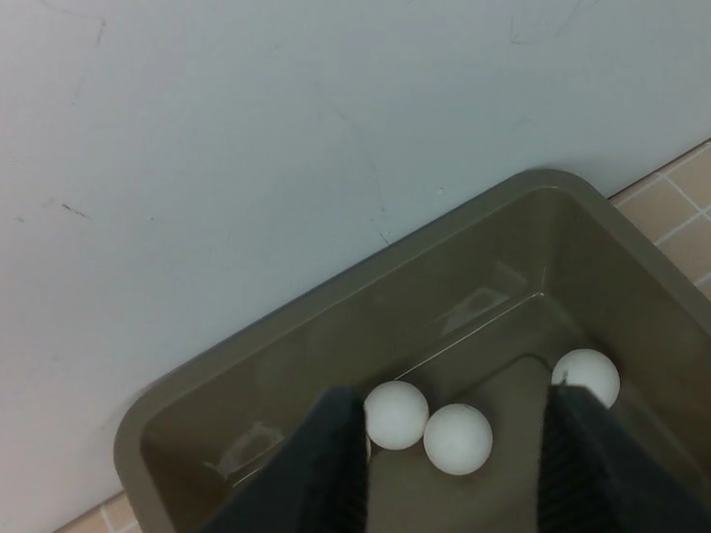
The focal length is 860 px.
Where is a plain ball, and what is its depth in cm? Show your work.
Pixel: (395, 405)
Edges: (393, 380), (400, 448)
Size in pixels = √((400 − 393)² + (448 − 380)²) = 68 px
True size ≈ 3.9 cm
Depth = focal length × true size / size in pixels = 860 × 3.9 / 68 = 49.3 cm
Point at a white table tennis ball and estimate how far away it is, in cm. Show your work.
Pixel: (587, 371)
Edges: (559, 360), (619, 386)
Size in pixels = √((619 − 559)² + (386 − 360)²) = 65 px
True size ≈ 3.8 cm
Depth = focal length × true size / size in pixels = 860 × 3.8 / 65 = 50.3 cm
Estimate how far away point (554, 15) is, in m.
0.444
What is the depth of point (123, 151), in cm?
34.5
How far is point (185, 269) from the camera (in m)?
0.418
